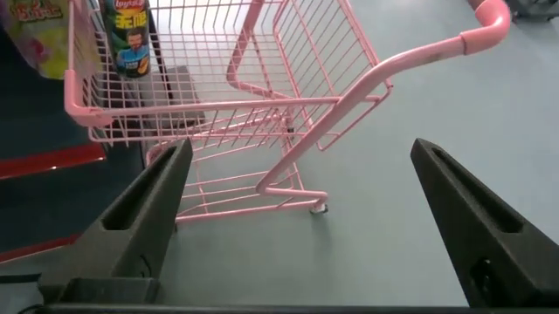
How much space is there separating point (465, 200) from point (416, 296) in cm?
124.5

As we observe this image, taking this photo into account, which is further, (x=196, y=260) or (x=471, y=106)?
(x=471, y=106)

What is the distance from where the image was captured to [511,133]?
5.246ft

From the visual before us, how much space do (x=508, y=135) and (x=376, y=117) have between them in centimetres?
81.0

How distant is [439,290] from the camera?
1.134 metres

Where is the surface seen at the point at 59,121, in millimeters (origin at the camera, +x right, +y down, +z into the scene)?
(-438, -74, 580)

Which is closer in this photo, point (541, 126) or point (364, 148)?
point (364, 148)

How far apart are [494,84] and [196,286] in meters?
1.984

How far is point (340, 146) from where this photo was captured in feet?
4.330

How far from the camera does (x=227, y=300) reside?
0.968 meters

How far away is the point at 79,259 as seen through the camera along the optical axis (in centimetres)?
6.6

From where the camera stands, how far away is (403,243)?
3.892ft

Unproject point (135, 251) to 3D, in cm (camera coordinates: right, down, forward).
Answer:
(-3.6, 2.4, 7.4)

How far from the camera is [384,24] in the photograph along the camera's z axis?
5.903 feet

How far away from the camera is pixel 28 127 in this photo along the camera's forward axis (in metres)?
0.564

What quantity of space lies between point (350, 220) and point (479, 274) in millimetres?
1154

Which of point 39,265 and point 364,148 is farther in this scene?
point 364,148
